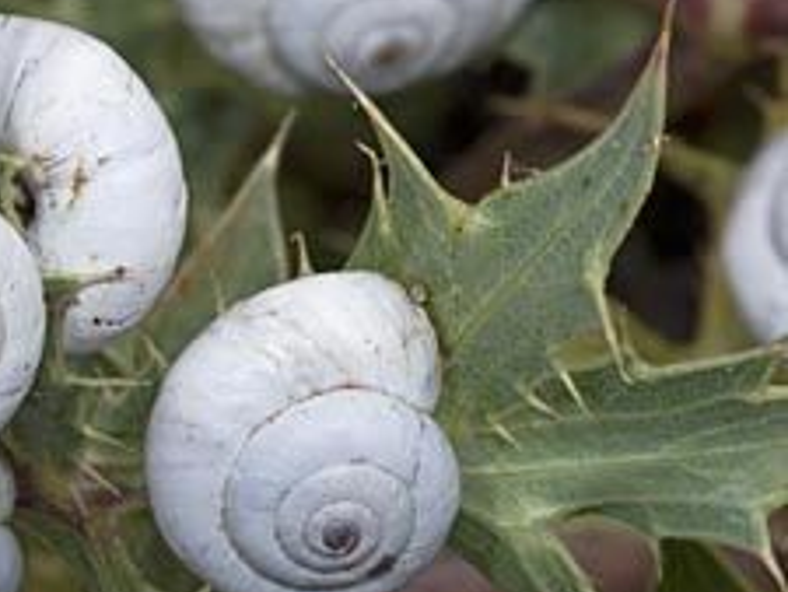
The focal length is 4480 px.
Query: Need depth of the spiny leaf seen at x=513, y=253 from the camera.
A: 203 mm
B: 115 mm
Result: A
